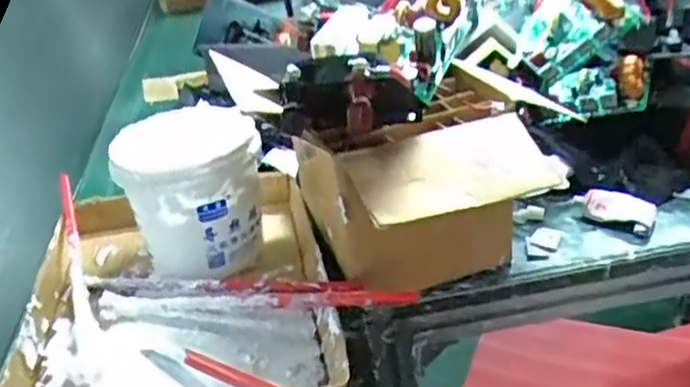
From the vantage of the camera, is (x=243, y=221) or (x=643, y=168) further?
(x=643, y=168)

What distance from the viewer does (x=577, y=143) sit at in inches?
26.44

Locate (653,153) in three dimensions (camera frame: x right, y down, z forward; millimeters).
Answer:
(305, -40, 660)

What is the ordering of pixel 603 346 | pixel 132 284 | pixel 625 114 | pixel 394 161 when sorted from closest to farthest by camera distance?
pixel 394 161, pixel 132 284, pixel 625 114, pixel 603 346

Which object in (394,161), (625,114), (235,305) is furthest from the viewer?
(625,114)

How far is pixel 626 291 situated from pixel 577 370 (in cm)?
49.2

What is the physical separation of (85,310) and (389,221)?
0.295 m

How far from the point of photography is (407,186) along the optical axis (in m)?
0.448

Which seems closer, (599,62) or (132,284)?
(132,284)

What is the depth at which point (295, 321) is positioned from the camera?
0.542 metres

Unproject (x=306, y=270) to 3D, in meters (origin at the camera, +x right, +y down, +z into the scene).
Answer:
(-0.036, 0.071, 0.620)

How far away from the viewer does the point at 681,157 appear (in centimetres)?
64.4

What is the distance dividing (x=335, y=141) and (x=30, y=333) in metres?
0.283

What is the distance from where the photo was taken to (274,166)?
0.737m

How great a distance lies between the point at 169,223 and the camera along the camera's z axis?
57.1 centimetres

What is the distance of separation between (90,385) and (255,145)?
232 mm

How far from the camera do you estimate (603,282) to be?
566mm

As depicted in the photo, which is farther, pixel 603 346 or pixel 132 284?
pixel 603 346

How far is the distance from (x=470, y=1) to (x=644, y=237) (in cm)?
38.0

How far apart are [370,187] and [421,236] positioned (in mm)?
58

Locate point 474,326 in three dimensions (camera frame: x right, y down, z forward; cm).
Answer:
(11.2, 11.6, 58.3)

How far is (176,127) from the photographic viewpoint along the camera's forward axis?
591 mm

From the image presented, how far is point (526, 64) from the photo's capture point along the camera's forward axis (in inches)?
28.45
